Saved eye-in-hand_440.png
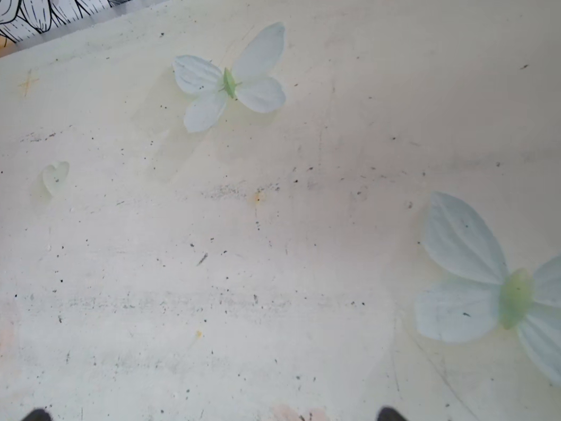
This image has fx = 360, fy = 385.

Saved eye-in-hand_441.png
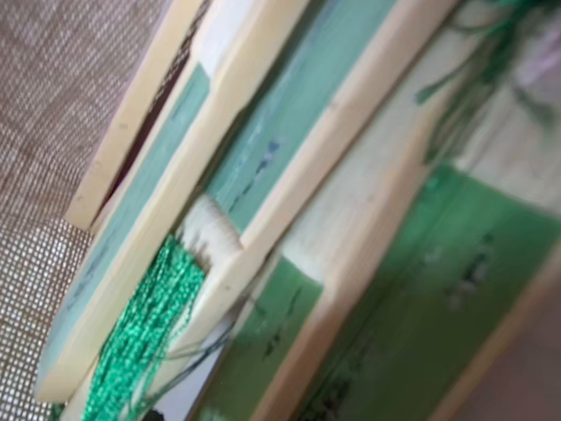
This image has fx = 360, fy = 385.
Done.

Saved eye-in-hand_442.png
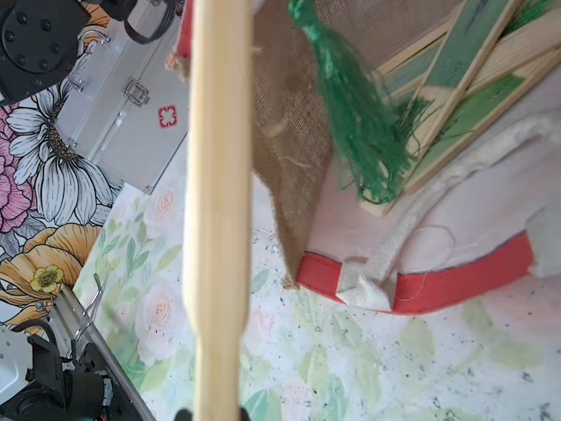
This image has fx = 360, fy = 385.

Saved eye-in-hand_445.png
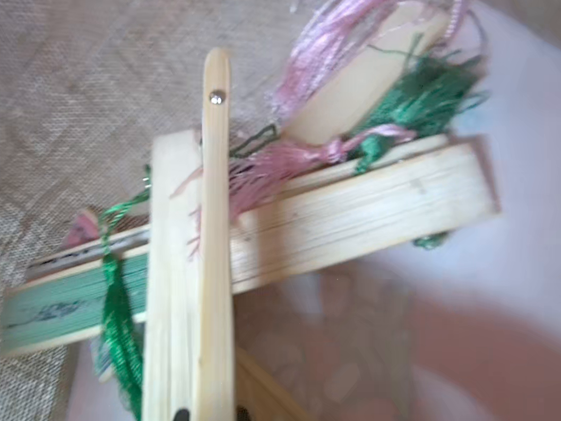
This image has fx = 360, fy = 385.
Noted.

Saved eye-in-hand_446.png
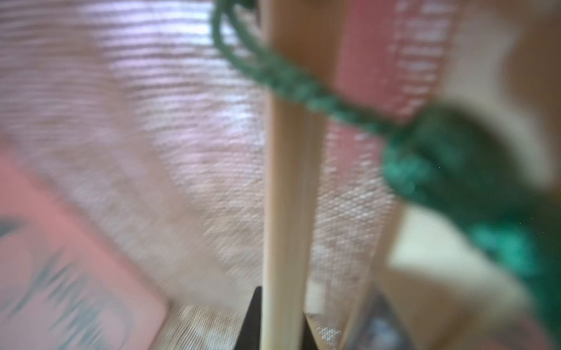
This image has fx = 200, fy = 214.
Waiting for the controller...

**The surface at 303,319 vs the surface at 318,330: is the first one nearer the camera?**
yes

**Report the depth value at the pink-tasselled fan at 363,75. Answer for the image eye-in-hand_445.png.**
Around 17.1cm.

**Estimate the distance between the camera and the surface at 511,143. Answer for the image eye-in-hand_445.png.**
About 15.9cm.

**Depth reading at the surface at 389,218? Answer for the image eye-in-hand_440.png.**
24.7cm from the camera.

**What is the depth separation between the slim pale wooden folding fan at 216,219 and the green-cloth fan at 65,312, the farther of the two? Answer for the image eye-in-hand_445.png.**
Close to 5.5cm.

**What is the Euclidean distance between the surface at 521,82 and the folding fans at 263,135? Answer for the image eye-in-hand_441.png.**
Best guess: 4.8cm.

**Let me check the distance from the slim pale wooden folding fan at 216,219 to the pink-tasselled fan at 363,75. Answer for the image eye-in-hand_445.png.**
About 11.2cm.

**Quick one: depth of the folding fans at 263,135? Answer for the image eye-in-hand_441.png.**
Roughly 8.8cm.

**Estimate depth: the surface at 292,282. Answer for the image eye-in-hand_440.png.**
The depth is 24.4cm.

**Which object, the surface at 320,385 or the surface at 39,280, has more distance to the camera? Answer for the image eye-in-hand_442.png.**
The surface at 39,280 is further away.

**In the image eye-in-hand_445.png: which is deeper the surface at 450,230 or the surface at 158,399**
That's the surface at 450,230.

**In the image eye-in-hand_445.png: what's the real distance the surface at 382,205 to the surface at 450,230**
Roughly 2.7cm.

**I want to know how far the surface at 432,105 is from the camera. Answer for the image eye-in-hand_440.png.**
26.6cm, roughly.

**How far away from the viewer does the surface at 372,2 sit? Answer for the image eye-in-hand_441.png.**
About 7.5cm.

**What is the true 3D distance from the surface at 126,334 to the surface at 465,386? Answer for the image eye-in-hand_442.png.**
My estimate is 41.7cm.

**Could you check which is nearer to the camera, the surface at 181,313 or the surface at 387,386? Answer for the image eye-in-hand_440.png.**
The surface at 387,386 is closest.

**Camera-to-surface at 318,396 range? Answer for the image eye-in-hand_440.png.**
Depth: 22.0cm.

